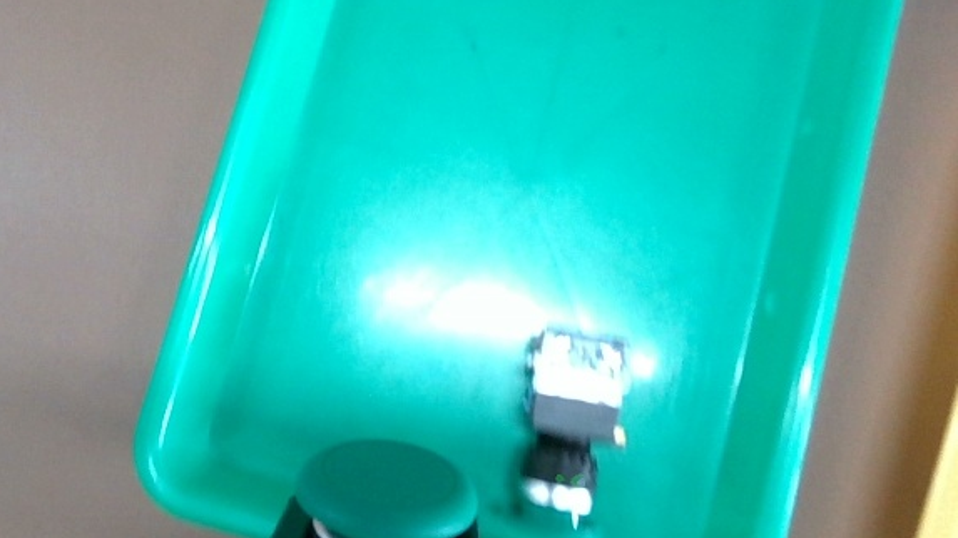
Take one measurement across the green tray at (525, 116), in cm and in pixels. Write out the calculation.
True size: about 25.1 cm
Edge pixels: (224, 150), (838, 282)
Size in the image = sqrt((838 - 224)^2 + (282 - 150)^2) = 628 px
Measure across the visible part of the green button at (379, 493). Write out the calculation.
True size: about 3.9 cm
Edge pixels: (300, 480), (475, 509)
Size in the image = sqrt((475 - 300)^2 + (509 - 480)^2) = 177 px
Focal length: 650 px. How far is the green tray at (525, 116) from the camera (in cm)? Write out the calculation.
Distance from the camera = focal length * true size / size in the image = 650 * 25.1 / 628 = 26.0 cm
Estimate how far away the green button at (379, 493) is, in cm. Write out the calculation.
Distance from the camera = focal length * true size / size in the image = 650 * 3.9 / 177 = 14.3 cm
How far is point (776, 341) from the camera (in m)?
0.262
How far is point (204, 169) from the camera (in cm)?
29.1
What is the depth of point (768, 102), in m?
0.284
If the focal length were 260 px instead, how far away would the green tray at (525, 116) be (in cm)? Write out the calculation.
Distance from the camera = focal length * true size / size in the image = 260 * 25.1 / 628 = 10.4 cm
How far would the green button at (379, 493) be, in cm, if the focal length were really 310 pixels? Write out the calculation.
Distance from the camera = focal length * true size / size in the image = 310 * 3.9 / 177 = 6.8 cm
